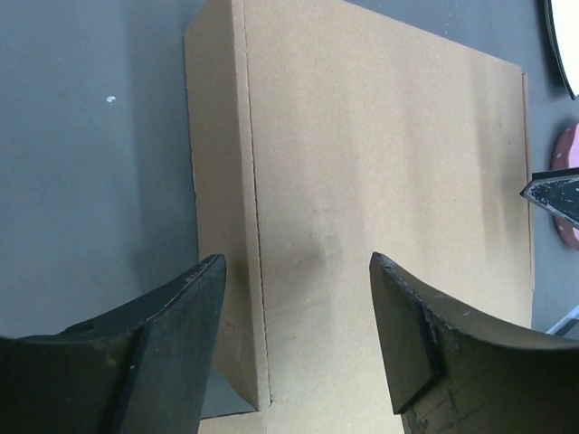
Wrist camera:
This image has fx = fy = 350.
i need the depth for the spot at pixel x=154, y=64
(in centimeters) Leave out the unit.
=> 18.0
i need the depth for the spot at pixel x=9, y=161
(in centimeters) Leave out the unit.
=> 14.6
i need the depth for the spot at pixel x=242, y=193
(in centimeters) Leave out the unit.
=> 14.3
i need the depth for the spot at pixel x=294, y=112
(in centimeters) Leave out the unit.
=> 15.6
i need the depth for the spot at pixel x=132, y=89
(in centimeters) Leave out the unit.
=> 17.4
i need the depth for the spot at pixel x=487, y=49
(in centimeters) Leave out the unit.
=> 37.3
Tell me the distance between the spot at pixel x=154, y=64 and the spot at pixel x=487, y=49. (in centimeters) Leave out the unit.
=> 35.3
What's the camera depth reading for the spot at pixel x=20, y=202? (in centimeters) Leave out the unit.
=> 14.9
